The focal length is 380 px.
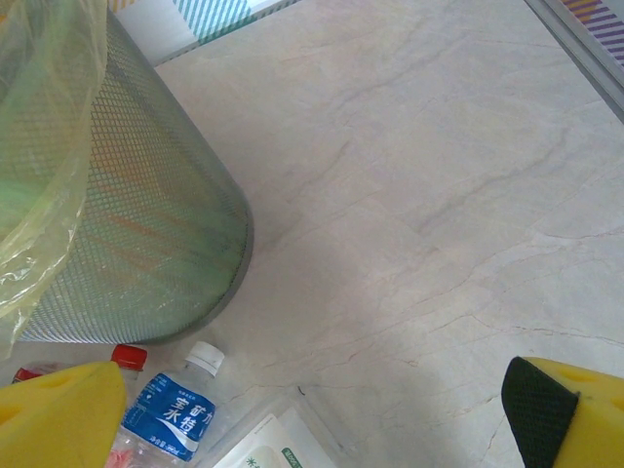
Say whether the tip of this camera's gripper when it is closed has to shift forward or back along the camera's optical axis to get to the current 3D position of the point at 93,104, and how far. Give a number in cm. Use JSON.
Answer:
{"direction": "forward", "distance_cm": 7.7}

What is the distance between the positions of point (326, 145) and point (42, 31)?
307 mm

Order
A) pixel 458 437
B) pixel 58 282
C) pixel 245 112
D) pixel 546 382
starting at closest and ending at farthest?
1. pixel 546 382
2. pixel 58 282
3. pixel 458 437
4. pixel 245 112

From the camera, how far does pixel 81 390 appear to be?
7.7 centimetres

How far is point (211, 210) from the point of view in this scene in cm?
30.5

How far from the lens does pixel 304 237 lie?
0.392 meters

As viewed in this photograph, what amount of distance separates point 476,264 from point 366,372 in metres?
0.137

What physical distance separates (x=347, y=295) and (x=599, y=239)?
220mm

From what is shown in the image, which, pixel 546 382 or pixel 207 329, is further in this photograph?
pixel 207 329

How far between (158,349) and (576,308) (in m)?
0.385

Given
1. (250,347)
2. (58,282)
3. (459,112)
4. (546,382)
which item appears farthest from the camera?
(459,112)

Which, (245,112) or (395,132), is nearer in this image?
(395,132)

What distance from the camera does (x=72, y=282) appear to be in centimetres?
21.3

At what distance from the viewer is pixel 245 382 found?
0.355 metres

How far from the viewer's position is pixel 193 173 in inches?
10.70

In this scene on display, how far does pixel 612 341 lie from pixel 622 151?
17.2 centimetres

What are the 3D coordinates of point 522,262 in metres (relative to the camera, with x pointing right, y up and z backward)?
(0.186, -0.024, -0.331)

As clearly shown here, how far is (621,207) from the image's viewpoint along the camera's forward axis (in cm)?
32.6

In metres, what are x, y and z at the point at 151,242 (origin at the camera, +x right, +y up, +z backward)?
(-0.102, -0.005, -0.250)

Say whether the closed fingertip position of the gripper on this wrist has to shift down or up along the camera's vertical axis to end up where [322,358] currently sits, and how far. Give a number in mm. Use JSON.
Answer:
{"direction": "down", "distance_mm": 76}

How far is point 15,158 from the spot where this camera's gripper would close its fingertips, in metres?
0.140

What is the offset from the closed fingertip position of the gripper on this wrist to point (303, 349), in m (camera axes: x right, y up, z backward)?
(-0.005, -0.070, -0.259)

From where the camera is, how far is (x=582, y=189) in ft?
1.113

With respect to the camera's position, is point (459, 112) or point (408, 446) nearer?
point (408, 446)

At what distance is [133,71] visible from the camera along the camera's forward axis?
0.200 m

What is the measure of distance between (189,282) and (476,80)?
1.164ft

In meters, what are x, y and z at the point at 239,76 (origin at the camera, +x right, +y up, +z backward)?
(-0.088, 0.206, -0.495)
